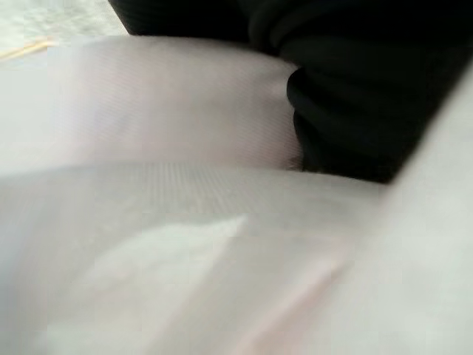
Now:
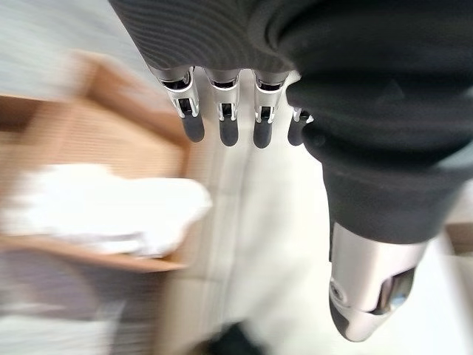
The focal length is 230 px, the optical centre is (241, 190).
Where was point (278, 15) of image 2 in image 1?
moved
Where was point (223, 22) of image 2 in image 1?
moved
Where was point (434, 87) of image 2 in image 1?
moved
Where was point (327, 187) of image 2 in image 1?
moved
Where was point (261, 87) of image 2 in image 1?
moved
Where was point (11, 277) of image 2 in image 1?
out of view
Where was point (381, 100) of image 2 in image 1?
moved
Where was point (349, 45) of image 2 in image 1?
on the gripper
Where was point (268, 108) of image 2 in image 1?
moved
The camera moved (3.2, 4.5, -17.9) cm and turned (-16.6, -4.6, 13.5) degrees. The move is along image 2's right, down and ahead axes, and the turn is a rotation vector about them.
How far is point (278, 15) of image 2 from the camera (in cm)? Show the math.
In image 1: it moved, so can't triangulate
Estimated depth ≈ 5.7 cm
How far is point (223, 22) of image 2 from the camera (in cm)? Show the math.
In image 1: it moved, so can't triangulate
Estimated depth ≈ 6.6 cm
